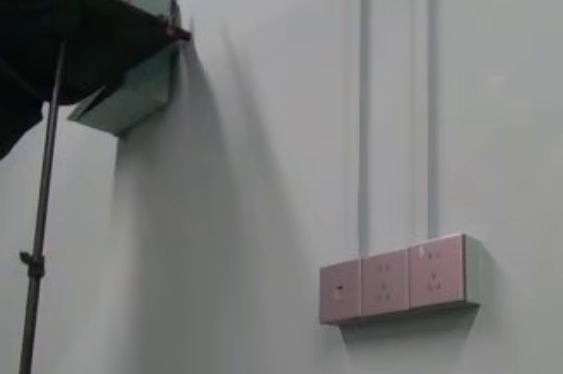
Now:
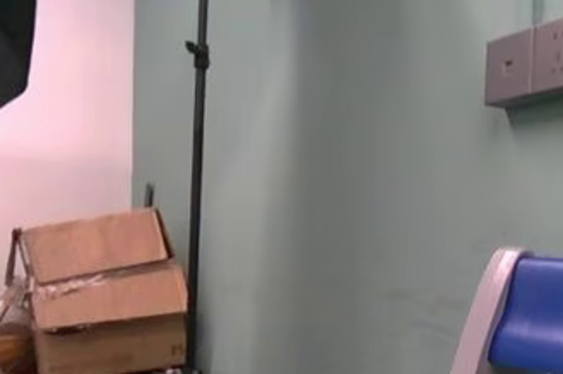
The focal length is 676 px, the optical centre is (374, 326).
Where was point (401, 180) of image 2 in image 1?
out of view
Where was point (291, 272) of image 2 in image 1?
out of view
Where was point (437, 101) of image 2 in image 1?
[275, 315]
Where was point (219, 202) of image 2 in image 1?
out of view
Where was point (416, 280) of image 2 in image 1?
out of view
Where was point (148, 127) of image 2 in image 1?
out of view
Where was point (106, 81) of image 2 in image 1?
out of view
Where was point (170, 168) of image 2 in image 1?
out of view
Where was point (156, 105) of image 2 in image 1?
out of view
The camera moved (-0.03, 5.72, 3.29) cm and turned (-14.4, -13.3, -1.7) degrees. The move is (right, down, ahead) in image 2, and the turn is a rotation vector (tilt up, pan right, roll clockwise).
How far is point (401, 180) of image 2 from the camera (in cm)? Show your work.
Match in image 1: out of view, so can't triangulate
Depth: about 116.9 cm
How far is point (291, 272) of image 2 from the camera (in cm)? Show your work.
Match in image 1: out of view, so can't triangulate
Depth: about 151.4 cm
